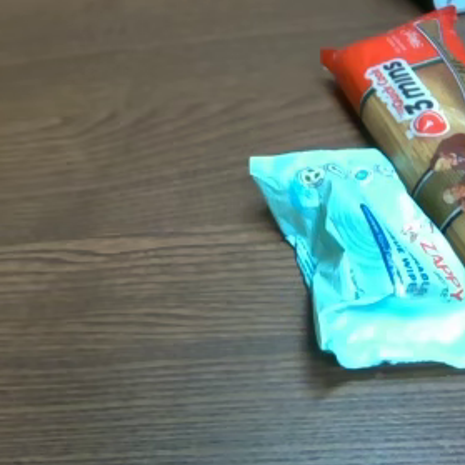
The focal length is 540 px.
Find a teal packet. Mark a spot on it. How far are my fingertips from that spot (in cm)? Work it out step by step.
Where the fingertips would meet: pixel (170, 397), depth ≈ 9.5 cm
Teal packet: pixel (400, 309), depth ≈ 23.4 cm
Forward = object depth - fingertip depth = 23.4 - 9.5 = 13.9 cm
Right of the fingertips ≈ 9.9 cm
Down from the fingertips ≈ 1.1 cm
Straight-line distance = sqrt(forward^2 + right^2 + down^2) = sqrt(13.9^2 + 9.9^2 + 1.1^2) = 17.1 cm
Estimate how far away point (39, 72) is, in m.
0.449
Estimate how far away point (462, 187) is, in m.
0.266
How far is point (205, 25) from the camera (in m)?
0.479
